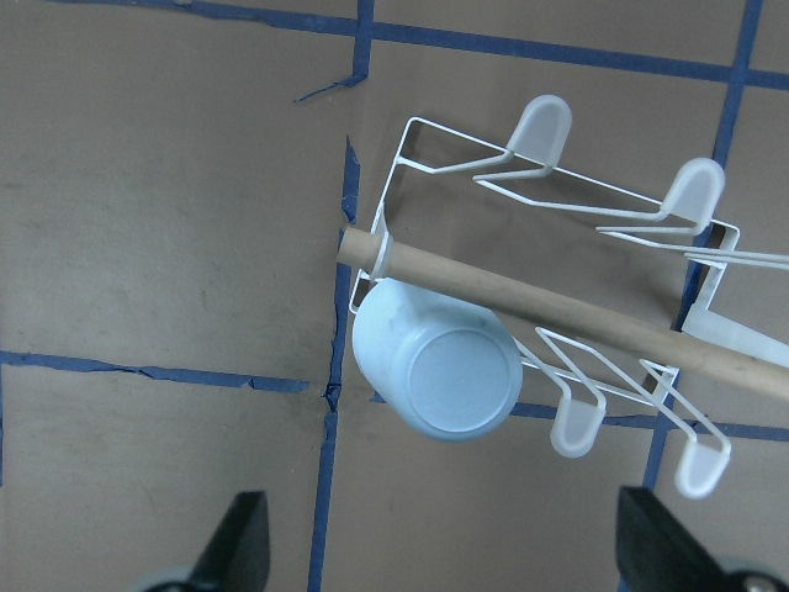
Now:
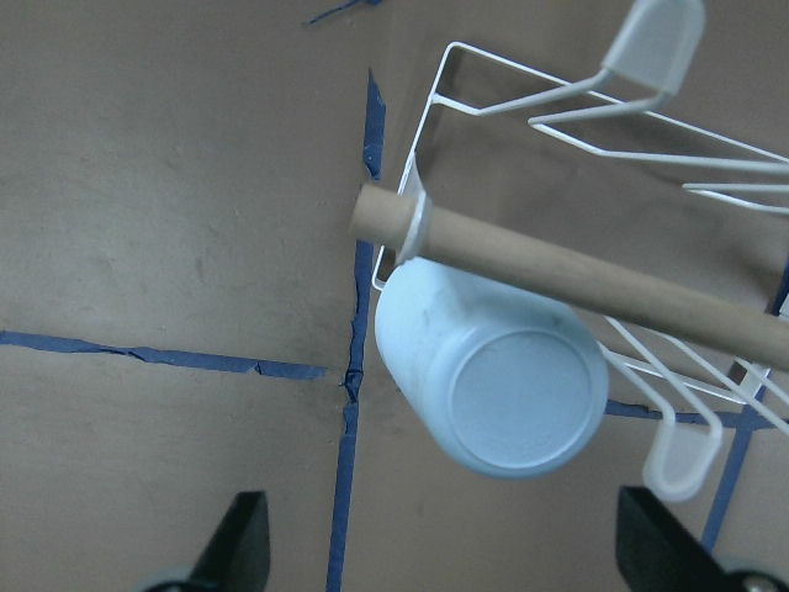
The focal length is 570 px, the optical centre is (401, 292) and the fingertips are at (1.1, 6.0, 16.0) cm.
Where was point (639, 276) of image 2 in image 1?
[533, 288]
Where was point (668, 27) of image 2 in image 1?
[549, 124]
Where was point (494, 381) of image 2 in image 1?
[439, 367]
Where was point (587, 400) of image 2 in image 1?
[506, 381]
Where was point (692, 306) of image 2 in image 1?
[568, 308]
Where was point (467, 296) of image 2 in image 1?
[420, 307]
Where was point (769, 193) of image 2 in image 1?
[664, 233]
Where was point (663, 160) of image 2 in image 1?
[579, 209]
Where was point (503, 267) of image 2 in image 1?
[441, 281]
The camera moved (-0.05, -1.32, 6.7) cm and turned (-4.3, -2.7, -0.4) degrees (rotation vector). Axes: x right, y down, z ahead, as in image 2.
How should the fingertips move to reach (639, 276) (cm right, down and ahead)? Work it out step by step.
Match in image 1: (533, 288)
Lens distortion: small
Without the rotation = (533, 288) rotated by (4.3, 2.7, 0.4) degrees = (562, 246)
Parallax in x = 562 − 639 = -77 px
Pixels from centre = 562 − 401 = 161 px
Depth = (focal length × move right − pixels from centre × move ahead) ÷ parallax = (570 × (-0.05) − 161 × 6.7) ÷ (-77) = (-28.5 − 1078.7) ÷ (-77) = -1107.2 ÷ (-77) = 14.4 cm
Right of the camera = (x − centre x) × depth ÷ focal length = (639 − 401) × 14.4 ÷ 570 = 6.0 cm
Down from the camera = (y − centre y) × depth ÷ focal length = (276 − 292) × 14.4 ÷ 570 = -0.4 cm
Offset = (right, down, depth) − fingertips = (6.0, -0.4, 14.4) − (1.1, 6.0, 16.0) = (4.9, -6.4, -1.6) cm
Between the fingers? no
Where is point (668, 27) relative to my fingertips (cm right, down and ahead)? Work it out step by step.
Match in image 1: (549, 124)
Lens distortion: small
Without the rotation = (549, 124) rotated by (4.3, 2.7, 0.4) degrees = (584, 75)
Parallax in x = 584 − 668 = -84 px
Pixels from centre = 584 − 401 = 183 px
Depth = (focal length × move right − pixels from centre × move ahead) ÷ parallax = (570 × (-0.05) − 183 × 6.7) ÷ (-84) = (-28.5 − 1226.1) ÷ (-84) = -1254.6 ÷ (-84) = 14.9 cm
Right of the camera = (x − centre x) × depth ÷ focal length = (668 − 401) × 14.9 ÷ 570 = 7.0 cm
Down from the camera = (y − centre y) × depth ÷ focal length = (27 − 292) × 14.9 ÷ 570 = -6.9 cm
Offset = (right, down, depth) − fingertips = (7.0, -6.9, 14.9) − (1.1, 6.0, 16.0) = (5.9, -12.9, -1.1) cm
Between the fingers? no
